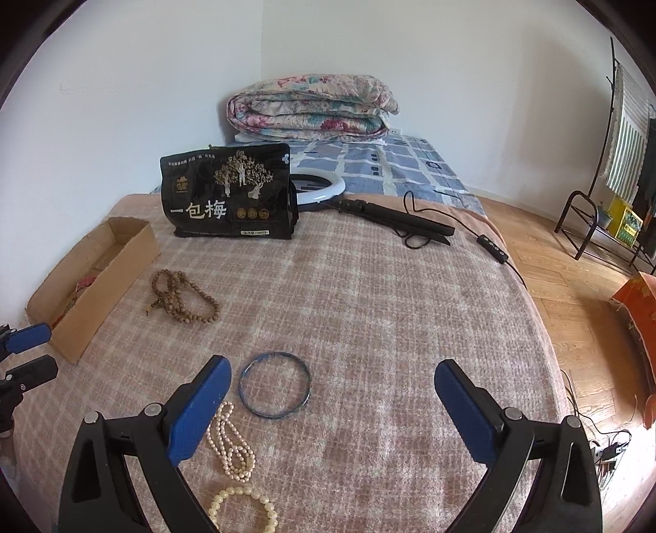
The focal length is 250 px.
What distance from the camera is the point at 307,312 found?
28.7cm

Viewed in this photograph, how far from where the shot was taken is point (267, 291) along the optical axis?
309 millimetres

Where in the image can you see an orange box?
(639, 303)

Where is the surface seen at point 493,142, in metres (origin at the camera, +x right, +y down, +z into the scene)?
(1.046, -0.914, 1.176)

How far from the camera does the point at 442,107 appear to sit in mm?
1113

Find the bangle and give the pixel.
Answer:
(275, 385)

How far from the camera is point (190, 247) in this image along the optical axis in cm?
37.9

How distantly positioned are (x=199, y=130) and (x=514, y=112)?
177.4 centimetres

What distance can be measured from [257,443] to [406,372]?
0.156 m

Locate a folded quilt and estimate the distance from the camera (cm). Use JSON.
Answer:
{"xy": [311, 102], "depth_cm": 86.2}

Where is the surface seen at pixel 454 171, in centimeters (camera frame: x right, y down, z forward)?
(81.2, -74.5, 138.3)

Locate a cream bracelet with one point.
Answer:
[241,509]

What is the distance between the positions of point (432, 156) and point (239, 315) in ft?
3.490

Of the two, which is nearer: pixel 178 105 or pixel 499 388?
pixel 499 388

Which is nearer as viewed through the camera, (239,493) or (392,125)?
(239,493)

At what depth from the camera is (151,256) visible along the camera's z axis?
1.125 ft

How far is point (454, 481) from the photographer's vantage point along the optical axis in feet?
0.491

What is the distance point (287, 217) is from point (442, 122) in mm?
1414

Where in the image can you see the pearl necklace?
[231, 447]

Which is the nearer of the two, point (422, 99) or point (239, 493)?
point (239, 493)

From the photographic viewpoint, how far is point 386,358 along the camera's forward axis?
24.5 centimetres

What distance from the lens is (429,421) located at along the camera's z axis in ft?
0.640
